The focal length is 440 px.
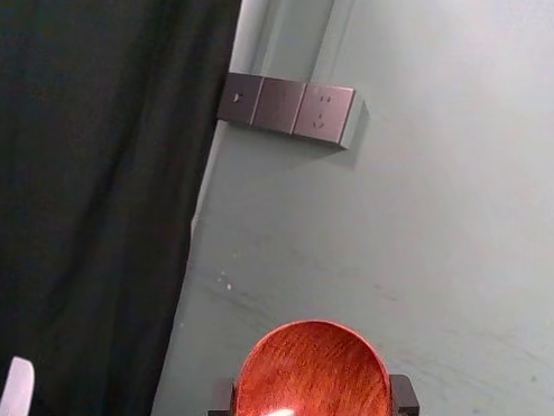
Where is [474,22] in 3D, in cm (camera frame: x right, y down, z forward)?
(27.7, -25.9, 62.5)

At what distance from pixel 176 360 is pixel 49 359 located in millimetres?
233

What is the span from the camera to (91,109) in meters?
0.741

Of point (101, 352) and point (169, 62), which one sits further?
point (101, 352)

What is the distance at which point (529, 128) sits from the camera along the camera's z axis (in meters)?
0.576

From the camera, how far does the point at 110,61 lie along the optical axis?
73.8 centimetres

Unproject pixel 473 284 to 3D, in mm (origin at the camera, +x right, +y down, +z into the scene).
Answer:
(269, 104, 594)

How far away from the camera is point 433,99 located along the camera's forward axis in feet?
2.133

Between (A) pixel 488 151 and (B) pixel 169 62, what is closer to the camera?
(A) pixel 488 151

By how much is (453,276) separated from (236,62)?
53.9 centimetres

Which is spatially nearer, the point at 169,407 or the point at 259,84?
the point at 259,84

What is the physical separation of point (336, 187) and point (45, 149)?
18.71 inches

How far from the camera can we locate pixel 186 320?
873mm

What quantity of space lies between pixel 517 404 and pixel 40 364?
0.787 metres

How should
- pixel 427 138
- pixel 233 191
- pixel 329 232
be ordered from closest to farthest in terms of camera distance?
pixel 427 138 < pixel 329 232 < pixel 233 191

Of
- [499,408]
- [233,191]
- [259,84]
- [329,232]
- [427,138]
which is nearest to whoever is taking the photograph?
[499,408]

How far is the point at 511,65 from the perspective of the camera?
0.594m

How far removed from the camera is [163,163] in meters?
0.828

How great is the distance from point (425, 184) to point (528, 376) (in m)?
0.287

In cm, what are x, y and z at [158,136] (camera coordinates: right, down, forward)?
(-21.6, -13.0, 81.5)

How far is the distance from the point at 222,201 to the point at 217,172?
60mm

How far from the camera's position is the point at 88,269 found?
0.809 meters

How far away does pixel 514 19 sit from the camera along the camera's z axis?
59.7cm
